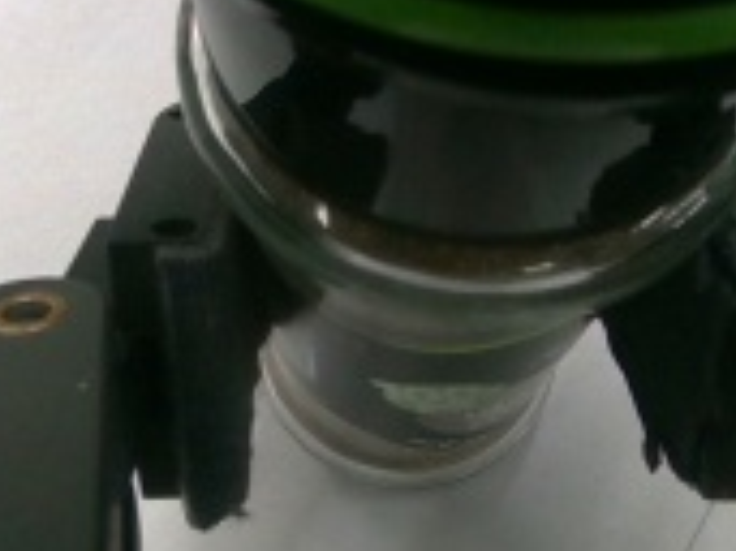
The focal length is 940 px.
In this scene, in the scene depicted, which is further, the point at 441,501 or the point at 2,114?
the point at 2,114

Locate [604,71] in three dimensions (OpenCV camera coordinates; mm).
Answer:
(9, -8, 37)

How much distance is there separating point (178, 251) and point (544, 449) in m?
0.079

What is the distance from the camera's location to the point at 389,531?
12.9cm

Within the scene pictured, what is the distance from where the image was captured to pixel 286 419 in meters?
0.127

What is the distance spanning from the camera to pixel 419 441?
0.100m

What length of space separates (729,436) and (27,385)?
5.2 centimetres

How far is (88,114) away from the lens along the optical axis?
0.152 m

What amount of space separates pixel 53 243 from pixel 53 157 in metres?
0.015

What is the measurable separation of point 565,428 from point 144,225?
0.265 ft

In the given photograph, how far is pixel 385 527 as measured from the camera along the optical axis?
0.423 feet

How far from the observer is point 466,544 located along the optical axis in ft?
0.421

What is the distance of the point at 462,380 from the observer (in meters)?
0.076

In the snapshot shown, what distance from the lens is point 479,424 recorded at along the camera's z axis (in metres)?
0.096

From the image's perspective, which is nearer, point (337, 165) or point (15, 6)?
point (337, 165)

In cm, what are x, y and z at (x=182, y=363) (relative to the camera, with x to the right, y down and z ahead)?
(-1.4, 0.7, 7.2)

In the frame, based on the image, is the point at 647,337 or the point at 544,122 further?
the point at 647,337
